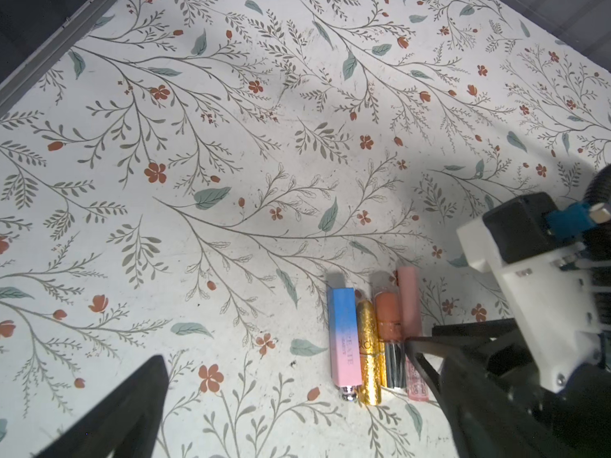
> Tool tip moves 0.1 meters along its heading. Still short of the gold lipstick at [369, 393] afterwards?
No.
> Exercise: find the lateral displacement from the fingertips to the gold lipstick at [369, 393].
Close to 5.4 centimeters right.
